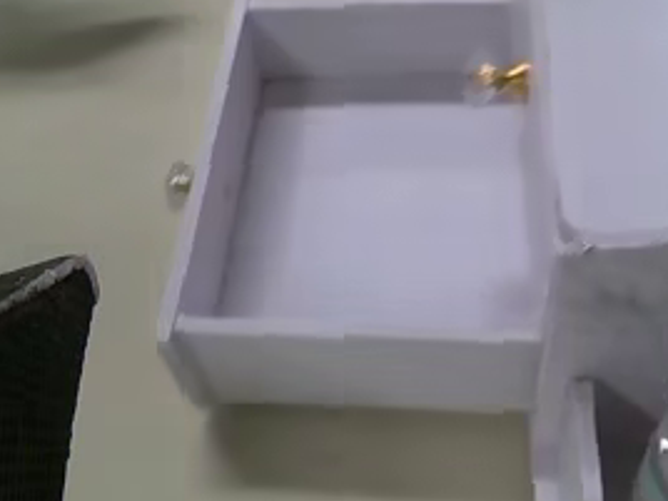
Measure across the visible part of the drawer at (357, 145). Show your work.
Physical span: about 15.0 cm
Opposite edges: (350, 404), (362, 0)
Apparent span = sqrt((362 - 350)^2 + (404 - 0)^2) = 404 px
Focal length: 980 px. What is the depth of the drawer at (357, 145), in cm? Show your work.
Depth = focal length * physical span / apparent span = 980 * 15.0 / 404 = 36.4 cm
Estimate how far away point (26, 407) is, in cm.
8.3
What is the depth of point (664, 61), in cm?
24.4
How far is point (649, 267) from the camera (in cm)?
21.7
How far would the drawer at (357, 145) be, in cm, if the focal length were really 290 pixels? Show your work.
Depth = focal length * physical span / apparent span = 290 * 15.0 / 404 = 10.8 cm
